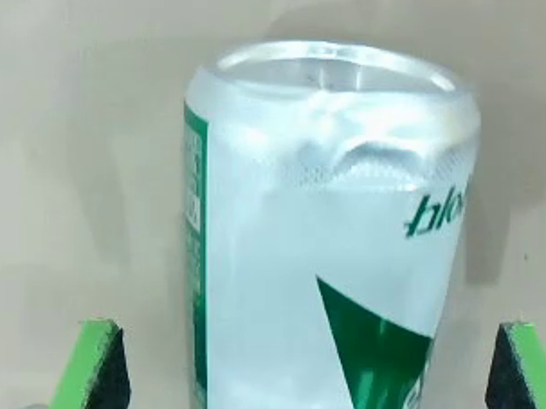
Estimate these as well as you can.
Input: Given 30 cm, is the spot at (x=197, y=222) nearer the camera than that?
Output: Yes
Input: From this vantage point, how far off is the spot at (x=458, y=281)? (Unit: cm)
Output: 15.9 cm
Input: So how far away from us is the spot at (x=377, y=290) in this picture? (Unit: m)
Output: 0.105 m
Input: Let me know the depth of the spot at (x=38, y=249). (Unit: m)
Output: 0.166 m
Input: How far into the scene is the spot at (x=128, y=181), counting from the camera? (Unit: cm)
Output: 15.4 cm
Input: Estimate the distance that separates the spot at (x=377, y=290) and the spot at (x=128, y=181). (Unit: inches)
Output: 2.9 in
